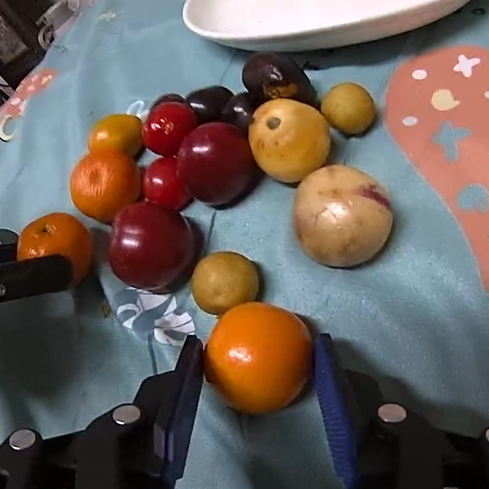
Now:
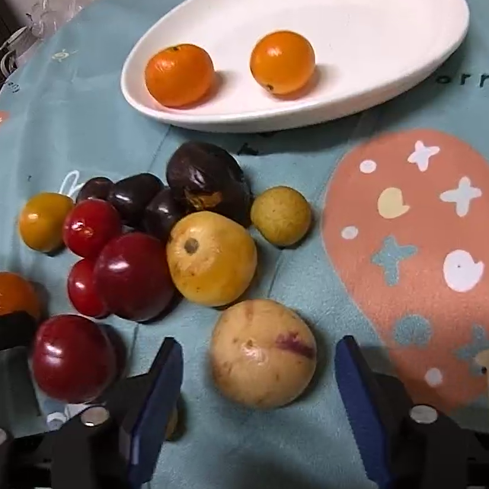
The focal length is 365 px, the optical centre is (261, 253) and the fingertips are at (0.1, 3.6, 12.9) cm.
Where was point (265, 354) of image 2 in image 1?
[349, 201]
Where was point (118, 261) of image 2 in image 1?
[202, 145]
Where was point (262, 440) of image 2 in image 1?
[345, 298]
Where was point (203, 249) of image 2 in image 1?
[285, 123]
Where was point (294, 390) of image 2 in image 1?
[376, 240]
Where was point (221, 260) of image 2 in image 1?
[302, 132]
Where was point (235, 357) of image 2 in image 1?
[320, 207]
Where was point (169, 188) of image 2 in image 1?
[244, 90]
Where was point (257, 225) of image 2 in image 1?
[327, 116]
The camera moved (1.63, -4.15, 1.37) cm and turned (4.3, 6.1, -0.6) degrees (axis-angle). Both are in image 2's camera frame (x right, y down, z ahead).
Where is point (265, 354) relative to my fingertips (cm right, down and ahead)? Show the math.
Match in image 1: (349, 201)
Lens distortion: small
Without the rotation = (349, 201) rotated by (-4.3, -6.1, 0.6) degrees = (309, 230)
Shift in y = 230 − 354 = -124 px
Pixels from centre = 230 − 253 = -23 px
Depth = (focal length × move down − pixels from centre × move ahead) / shift = (365 × (-4.15) − (-23) × 1.37) / (-124) = (-1514.75 − (-31.51)) / (-124) = -1483.24 / (-124) = 12.0 cm
Right of the camera = (x − centre x) × depth / focal length = (265 − 261) × 12.0 / 365 = 0.1 cm
Down from the camera = (y − centre y) × depth / focal length = (354 − 253) × 12.0 / 365 = 3.3 cm
Offset = (right, down, depth) − fingertips = (0.1, 3.3, 12.0) − (0.1, 3.6, 12.9) = (0.0, -0.3, -0.9) cm
Between the fingers? yes
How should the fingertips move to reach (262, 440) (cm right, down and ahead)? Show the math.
Match in image 1: (345, 298)
Lens distortion: too large to triangulate
Depth by eye ≈ 12.3 cm
Right of the camera ≈ 0.0 cm
Down from the camera ≈ 6.9 cm
Offset = (right, down, depth) − fingertips = (0.0, 6.9, 12.3) − (0.1, 3.6, 12.9) = (-0.1, 3.3, -0.6) cm
Between the fingers? no
